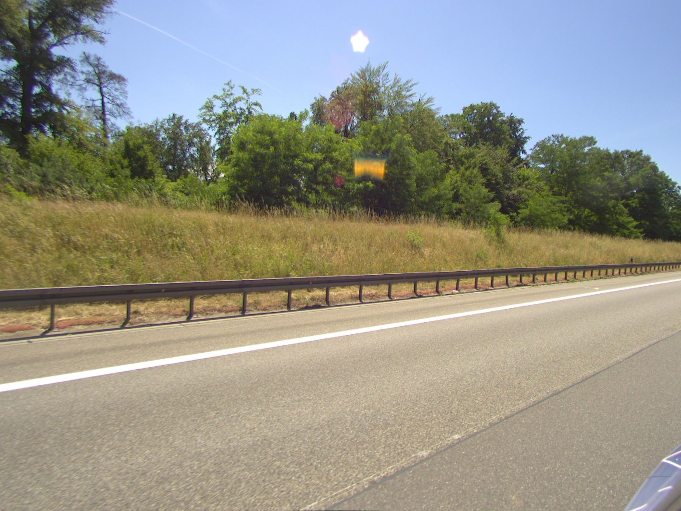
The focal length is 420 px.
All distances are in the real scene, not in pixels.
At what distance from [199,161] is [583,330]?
69.2 meters

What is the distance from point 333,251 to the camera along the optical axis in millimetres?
16425

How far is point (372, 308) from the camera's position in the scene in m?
11.4

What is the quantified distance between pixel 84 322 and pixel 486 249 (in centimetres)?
1913

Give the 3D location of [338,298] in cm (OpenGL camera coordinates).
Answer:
(-7, -122, -1257)

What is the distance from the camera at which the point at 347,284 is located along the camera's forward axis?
41.1 feet

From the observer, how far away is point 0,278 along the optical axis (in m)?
8.93

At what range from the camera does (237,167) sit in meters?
24.7

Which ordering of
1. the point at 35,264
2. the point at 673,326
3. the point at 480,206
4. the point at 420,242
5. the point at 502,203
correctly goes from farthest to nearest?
the point at 502,203 > the point at 480,206 > the point at 420,242 > the point at 35,264 > the point at 673,326

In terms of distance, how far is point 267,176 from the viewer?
24102 millimetres

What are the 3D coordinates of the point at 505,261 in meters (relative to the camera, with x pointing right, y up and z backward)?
(8.94, -0.31, -22.95)

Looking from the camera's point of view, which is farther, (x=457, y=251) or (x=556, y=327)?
(x=457, y=251)

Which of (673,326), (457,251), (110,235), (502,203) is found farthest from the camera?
(502,203)

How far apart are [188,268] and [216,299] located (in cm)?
128

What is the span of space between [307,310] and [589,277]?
813 inches

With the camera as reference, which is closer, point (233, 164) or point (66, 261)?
point (66, 261)

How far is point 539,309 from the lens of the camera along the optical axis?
36.1 ft

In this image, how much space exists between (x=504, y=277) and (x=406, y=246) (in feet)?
17.6

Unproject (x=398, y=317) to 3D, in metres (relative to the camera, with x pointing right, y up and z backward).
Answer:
(1.32, -1.37, -9.74)

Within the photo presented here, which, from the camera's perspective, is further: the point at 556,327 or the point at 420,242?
the point at 420,242

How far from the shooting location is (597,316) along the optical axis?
10.1 meters

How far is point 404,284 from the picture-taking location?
16195 mm

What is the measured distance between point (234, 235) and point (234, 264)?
1.34m
